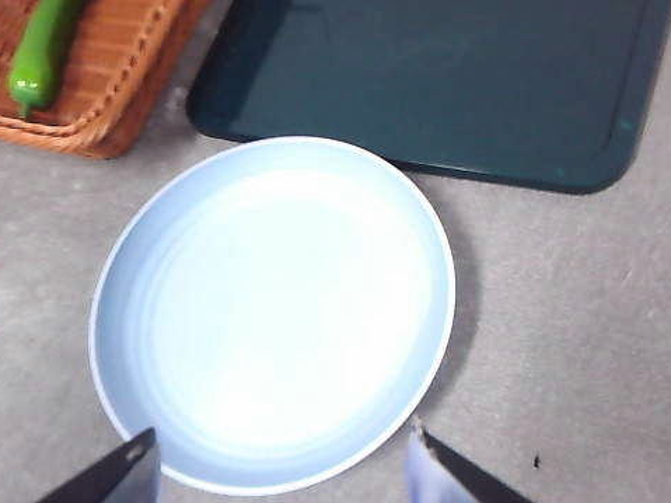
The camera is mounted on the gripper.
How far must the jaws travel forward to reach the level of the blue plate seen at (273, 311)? About 8.9 in.
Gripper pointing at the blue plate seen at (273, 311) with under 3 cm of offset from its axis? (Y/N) N
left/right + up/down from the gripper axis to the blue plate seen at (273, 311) Left: 0.2 in / down: 1.9 in.
